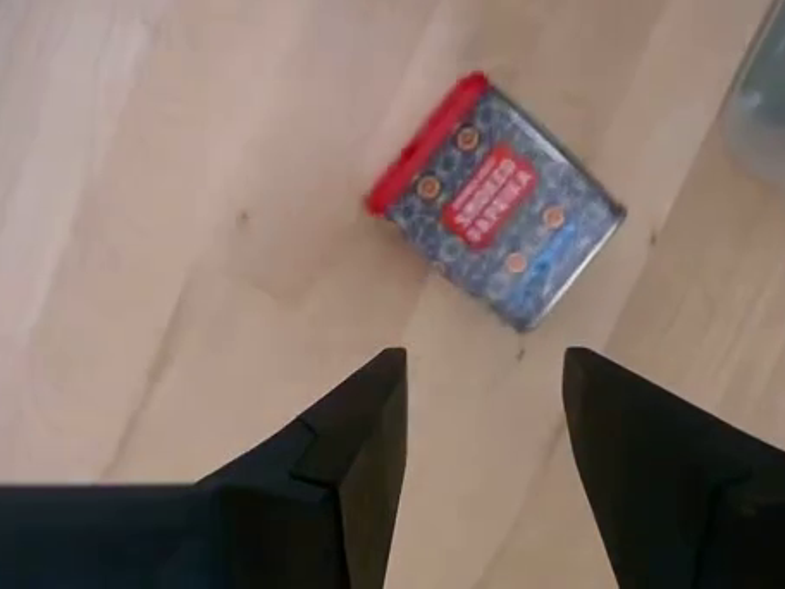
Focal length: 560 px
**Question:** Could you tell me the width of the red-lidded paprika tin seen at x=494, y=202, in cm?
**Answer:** About 8.3 cm

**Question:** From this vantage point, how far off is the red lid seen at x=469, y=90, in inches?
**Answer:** About 8.1 in

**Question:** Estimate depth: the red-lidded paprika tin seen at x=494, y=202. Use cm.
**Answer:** About 21.2 cm

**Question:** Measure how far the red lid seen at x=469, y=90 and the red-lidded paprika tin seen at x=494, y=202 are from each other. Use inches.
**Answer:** About 1.7 in

